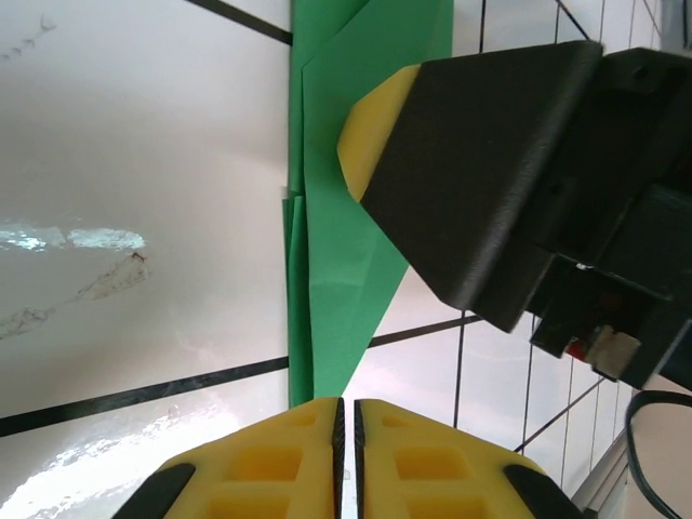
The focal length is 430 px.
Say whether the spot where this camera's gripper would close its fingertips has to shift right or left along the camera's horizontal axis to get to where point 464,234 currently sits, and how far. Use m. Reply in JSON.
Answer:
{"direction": "right", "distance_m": 0.025}

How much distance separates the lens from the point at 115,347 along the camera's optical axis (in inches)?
3.96

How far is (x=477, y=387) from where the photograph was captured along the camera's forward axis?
0.24 metres

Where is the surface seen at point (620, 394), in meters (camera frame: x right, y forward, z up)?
(0.344, 0.527, -0.164)

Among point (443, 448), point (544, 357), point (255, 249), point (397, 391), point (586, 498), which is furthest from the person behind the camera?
point (586, 498)

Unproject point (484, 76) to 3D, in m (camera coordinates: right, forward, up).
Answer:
(0.031, 0.093, 0.041)

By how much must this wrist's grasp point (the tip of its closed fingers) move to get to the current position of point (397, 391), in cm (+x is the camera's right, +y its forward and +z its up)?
(2.2, 9.0, -2.2)

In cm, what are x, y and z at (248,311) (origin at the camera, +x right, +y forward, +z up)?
(-2.8, 12.6, -1.5)

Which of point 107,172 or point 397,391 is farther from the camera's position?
point 397,391

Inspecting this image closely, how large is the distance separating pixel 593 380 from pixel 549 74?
0.43m

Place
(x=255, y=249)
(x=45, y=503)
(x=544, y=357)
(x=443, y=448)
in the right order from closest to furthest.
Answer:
(x=443, y=448)
(x=45, y=503)
(x=255, y=249)
(x=544, y=357)

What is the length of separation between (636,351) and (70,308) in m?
0.13

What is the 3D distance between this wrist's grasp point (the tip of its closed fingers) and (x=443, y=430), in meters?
0.03

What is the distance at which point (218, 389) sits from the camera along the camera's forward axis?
121 millimetres

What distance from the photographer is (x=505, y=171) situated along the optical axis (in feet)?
0.29

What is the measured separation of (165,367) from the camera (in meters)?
0.11

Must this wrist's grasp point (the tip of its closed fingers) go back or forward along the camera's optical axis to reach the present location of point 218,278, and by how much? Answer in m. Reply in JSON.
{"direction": "forward", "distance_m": 0.025}

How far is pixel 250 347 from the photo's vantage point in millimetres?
128

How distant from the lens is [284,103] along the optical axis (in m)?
0.13

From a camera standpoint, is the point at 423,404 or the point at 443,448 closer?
the point at 443,448

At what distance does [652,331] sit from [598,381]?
0.41 metres

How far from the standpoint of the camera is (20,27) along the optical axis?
8.3 cm

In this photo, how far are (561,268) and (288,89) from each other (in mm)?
92

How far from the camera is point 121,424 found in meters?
0.10

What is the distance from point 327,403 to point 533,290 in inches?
1.94

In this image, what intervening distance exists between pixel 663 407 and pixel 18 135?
2.423 ft

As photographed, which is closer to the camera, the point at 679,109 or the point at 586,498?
the point at 679,109
